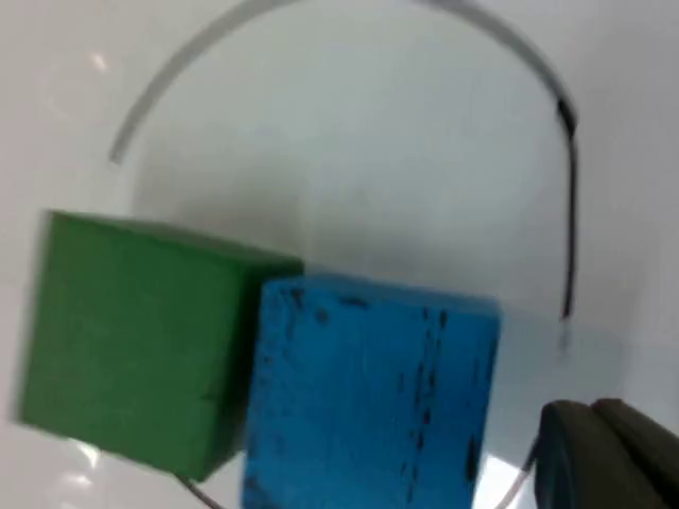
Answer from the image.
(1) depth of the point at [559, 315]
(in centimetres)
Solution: The camera is 18 cm from the point at [559, 315].
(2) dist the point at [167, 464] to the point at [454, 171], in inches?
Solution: I'd say 4 in.
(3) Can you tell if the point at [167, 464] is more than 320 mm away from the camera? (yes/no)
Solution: No
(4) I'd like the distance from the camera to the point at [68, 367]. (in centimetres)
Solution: Maybe 16 cm.
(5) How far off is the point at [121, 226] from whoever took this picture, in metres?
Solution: It's 0.15 m away.
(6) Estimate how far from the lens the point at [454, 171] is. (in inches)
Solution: I'd say 7 in.
